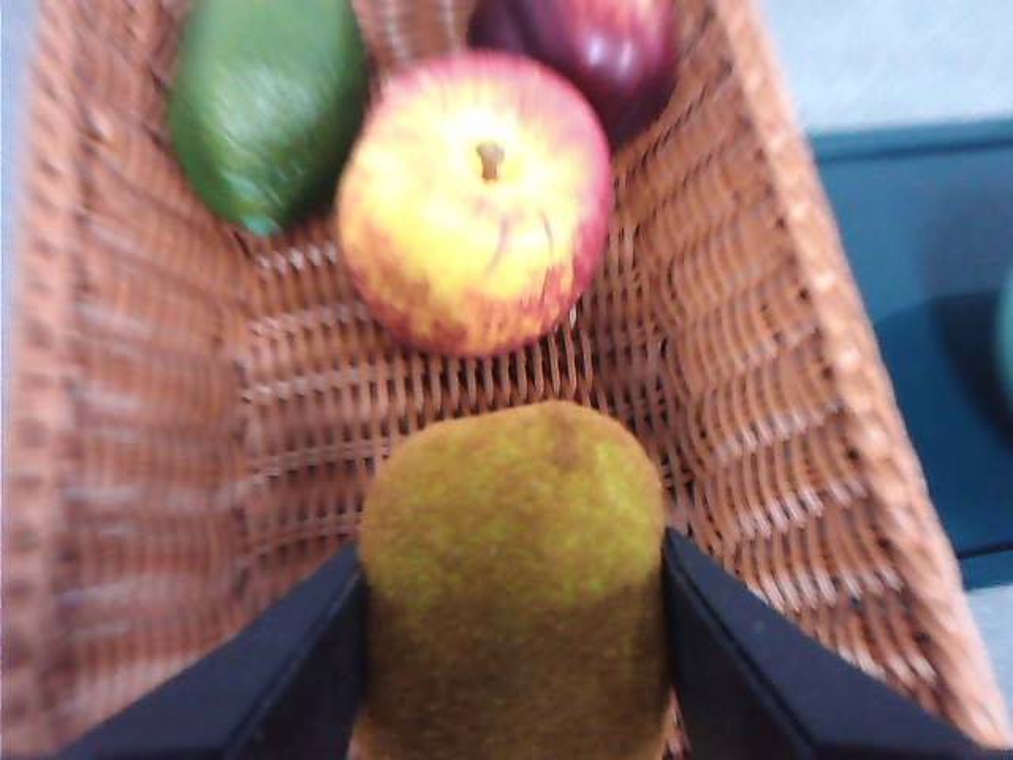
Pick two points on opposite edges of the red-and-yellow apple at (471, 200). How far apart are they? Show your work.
Physical size ≈ 6.4 cm
Endpoints: (354, 150), (600, 256)
Size in the image = √((600 − 354)² + (256 − 150)²) = 268 px
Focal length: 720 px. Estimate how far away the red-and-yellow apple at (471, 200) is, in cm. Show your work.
Distance = focal length × physical size ÷ size in the image = 720 × 6.4 ÷ 268 = 17.2 cm
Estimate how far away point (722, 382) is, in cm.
20.3
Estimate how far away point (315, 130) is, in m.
0.196
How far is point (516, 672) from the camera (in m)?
0.097
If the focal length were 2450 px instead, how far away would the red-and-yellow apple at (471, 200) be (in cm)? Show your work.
Distance = focal length × physical size ÷ size in the image = 2450 × 6.4 ÷ 268 = 58.5 cm
